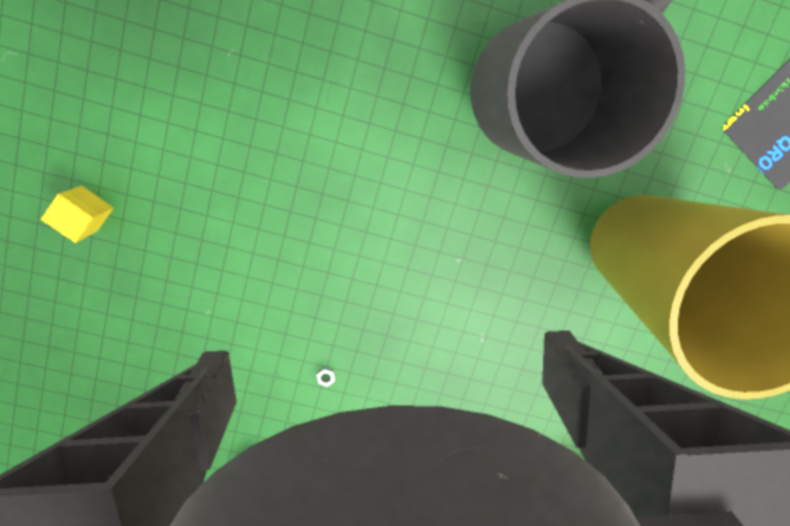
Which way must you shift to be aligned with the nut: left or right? Confirmed: left.
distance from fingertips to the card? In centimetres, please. Looks like 28.6 cm.
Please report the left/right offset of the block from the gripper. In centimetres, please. Roughly 15.1 cm to the left.
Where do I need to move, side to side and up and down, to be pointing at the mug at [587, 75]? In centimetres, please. Roughly 10.9 cm to the right and 7.4 cm up.
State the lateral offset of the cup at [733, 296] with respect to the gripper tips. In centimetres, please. 17.6 cm to the right or so.
